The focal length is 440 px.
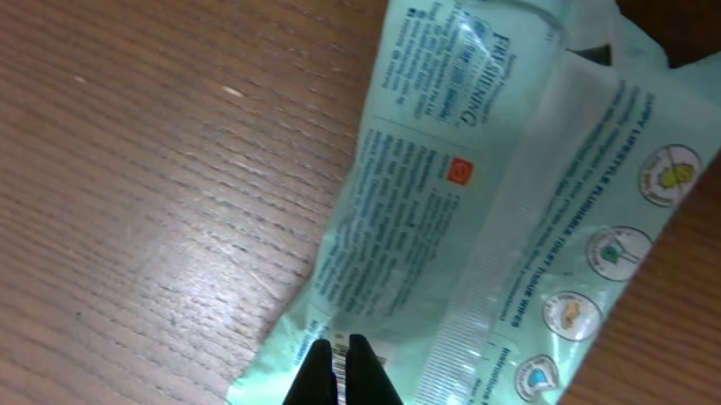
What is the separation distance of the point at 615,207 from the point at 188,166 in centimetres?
10.7

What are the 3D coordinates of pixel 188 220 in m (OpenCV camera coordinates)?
(-0.051, 0.005, 0.127)

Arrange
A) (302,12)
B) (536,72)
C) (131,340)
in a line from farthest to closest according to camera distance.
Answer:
(131,340)
(302,12)
(536,72)

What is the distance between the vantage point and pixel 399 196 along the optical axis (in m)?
0.097

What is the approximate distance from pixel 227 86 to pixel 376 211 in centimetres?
5.6

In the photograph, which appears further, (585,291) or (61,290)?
(61,290)

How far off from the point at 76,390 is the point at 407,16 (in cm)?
15.5

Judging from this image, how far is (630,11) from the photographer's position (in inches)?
4.43

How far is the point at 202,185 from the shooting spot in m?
0.125

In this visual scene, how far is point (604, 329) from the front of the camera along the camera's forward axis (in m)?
0.129

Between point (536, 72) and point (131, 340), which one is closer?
point (536, 72)

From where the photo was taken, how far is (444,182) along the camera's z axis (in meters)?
0.097

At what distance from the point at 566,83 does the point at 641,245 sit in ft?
0.124

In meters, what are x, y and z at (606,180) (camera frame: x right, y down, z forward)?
(0.050, -0.005, 0.094)

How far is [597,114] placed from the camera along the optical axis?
91 millimetres

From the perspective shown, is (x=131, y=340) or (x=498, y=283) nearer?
(x=498, y=283)

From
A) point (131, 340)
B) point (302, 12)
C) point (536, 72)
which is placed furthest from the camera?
point (131, 340)

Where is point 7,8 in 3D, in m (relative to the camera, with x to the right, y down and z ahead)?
(-0.098, -0.054, 0.116)

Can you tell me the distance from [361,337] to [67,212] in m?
0.100

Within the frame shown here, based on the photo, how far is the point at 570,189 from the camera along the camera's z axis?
0.312 feet

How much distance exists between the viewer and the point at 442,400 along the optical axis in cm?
10.7

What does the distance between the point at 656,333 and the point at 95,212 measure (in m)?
0.167

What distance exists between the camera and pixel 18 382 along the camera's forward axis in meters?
0.142
